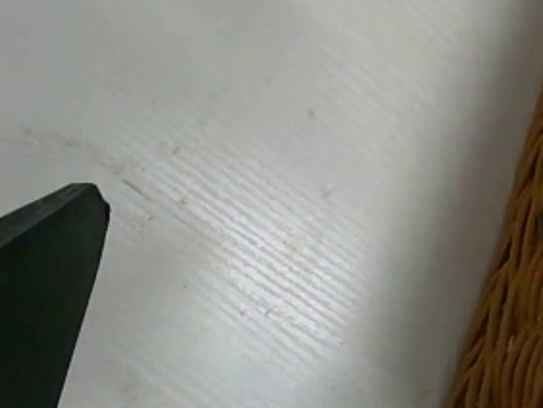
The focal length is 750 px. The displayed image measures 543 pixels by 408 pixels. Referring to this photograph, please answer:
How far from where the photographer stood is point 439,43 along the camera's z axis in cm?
26.5

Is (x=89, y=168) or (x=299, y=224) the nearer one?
(x=89, y=168)

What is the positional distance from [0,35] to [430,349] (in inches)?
6.53

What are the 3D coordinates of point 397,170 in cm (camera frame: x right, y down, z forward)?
(4.3, -1.2, 25.5)

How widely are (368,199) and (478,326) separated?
59 mm

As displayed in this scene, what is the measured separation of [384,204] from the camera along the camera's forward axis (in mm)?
252

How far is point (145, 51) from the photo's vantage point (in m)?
0.220

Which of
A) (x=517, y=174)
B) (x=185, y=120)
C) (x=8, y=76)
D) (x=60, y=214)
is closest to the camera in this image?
(x=60, y=214)

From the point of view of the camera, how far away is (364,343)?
24.6cm

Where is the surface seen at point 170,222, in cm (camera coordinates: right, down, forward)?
(-2.8, 0.5, 22.1)

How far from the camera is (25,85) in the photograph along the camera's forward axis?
20.6cm

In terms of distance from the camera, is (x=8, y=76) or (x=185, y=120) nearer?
(x=8, y=76)

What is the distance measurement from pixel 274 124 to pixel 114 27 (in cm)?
5.6

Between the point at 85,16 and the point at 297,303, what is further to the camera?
the point at 297,303

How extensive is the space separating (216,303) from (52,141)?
6.5 cm

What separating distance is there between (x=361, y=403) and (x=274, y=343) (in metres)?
0.036

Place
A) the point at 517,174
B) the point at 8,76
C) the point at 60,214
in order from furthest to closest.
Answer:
the point at 517,174, the point at 8,76, the point at 60,214

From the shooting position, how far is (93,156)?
21.3cm

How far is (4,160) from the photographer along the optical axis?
0.667ft

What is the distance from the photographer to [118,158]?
215 millimetres

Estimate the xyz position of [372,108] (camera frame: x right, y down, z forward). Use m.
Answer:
(0.034, -0.032, 0.252)

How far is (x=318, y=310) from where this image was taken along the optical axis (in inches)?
9.42
